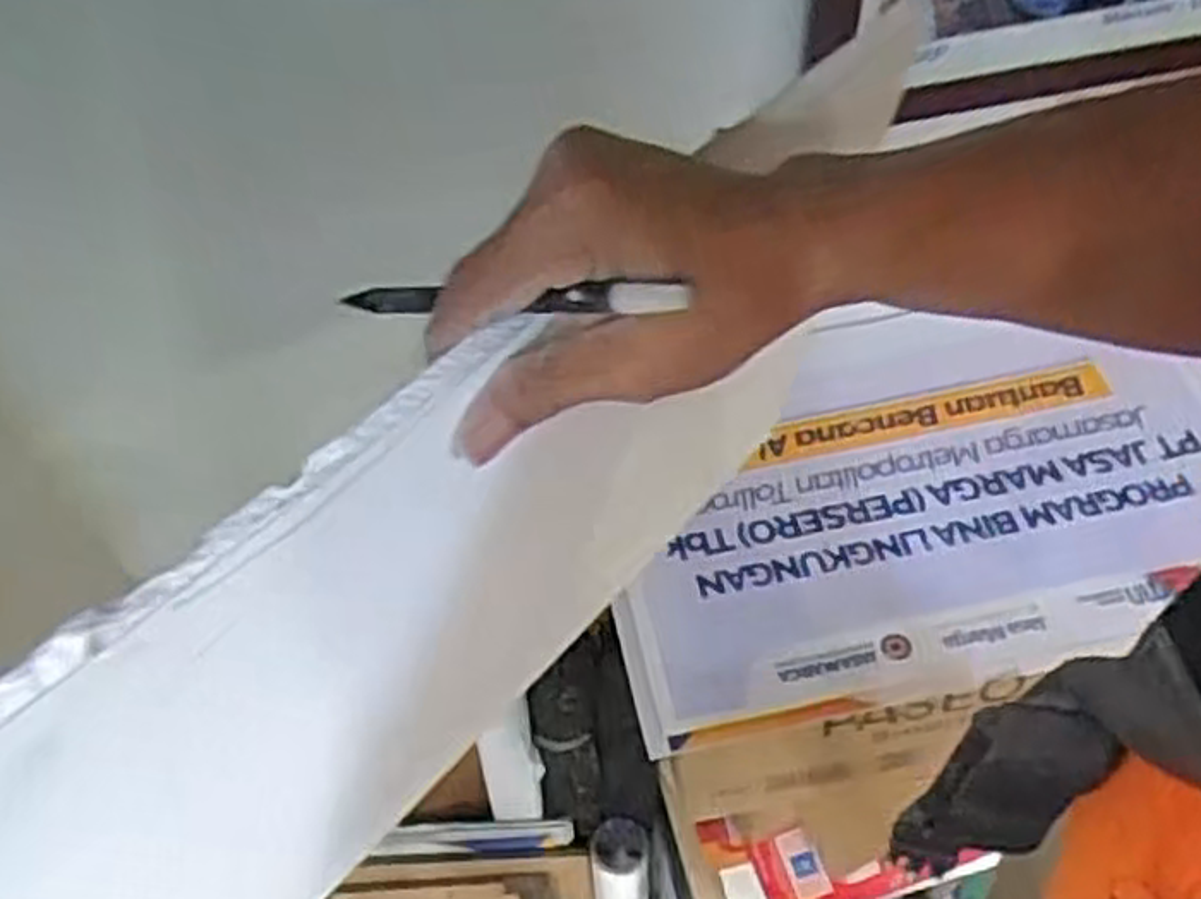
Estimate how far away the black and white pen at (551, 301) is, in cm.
36.9
